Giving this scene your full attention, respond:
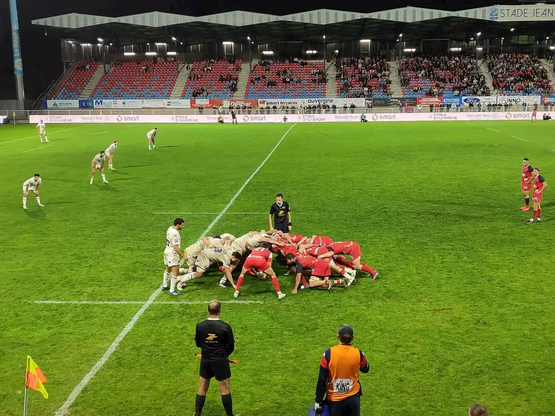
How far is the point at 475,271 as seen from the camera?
12.8m

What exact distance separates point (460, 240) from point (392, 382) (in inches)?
324

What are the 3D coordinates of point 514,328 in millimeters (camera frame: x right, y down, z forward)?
(4307, 2196, 9729)

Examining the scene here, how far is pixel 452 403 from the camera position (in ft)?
24.5

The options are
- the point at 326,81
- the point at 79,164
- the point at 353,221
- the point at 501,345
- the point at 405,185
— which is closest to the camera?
the point at 501,345

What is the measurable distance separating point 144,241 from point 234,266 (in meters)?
4.80

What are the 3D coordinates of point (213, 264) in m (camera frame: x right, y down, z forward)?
(-1.54, 1.38, 13.04)

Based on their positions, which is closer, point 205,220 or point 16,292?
point 16,292

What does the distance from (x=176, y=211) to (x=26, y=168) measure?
14727mm

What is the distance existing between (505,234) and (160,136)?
1406 inches

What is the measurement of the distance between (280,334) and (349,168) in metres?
19.4

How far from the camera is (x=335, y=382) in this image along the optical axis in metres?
6.06

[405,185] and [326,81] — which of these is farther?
[326,81]

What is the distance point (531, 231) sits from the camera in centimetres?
1613

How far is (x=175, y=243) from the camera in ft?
37.5

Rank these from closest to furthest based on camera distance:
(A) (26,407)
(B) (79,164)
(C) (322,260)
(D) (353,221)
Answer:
(A) (26,407) → (C) (322,260) → (D) (353,221) → (B) (79,164)

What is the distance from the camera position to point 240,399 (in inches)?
304

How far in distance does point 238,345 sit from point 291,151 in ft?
87.5

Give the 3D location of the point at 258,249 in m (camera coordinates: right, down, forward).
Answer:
(-0.41, 0.91, 11.83)

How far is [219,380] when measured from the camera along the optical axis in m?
7.02

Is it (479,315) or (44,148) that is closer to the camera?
(479,315)

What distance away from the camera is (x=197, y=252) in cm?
1271

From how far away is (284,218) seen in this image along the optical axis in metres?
14.4
